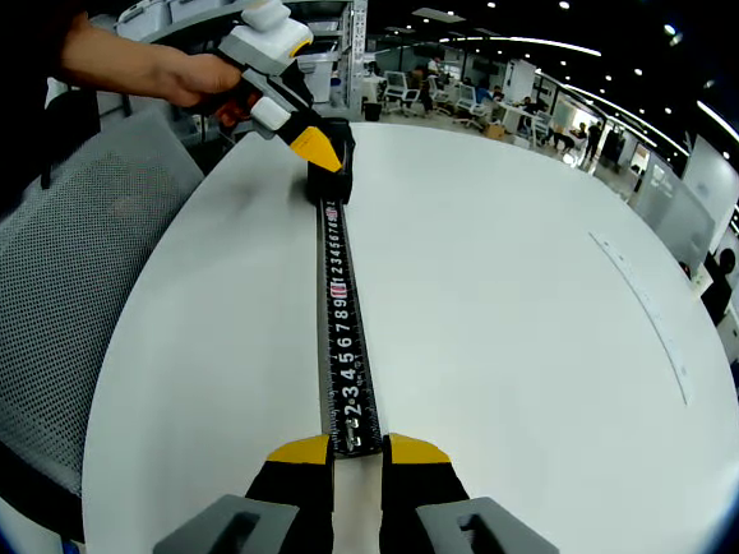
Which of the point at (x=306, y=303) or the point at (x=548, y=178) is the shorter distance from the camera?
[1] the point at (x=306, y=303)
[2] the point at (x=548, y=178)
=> [1]
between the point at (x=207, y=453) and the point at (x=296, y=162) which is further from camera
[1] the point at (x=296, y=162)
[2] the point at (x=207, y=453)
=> [1]
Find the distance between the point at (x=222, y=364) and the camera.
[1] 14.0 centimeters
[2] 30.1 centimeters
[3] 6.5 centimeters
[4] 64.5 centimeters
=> [1]
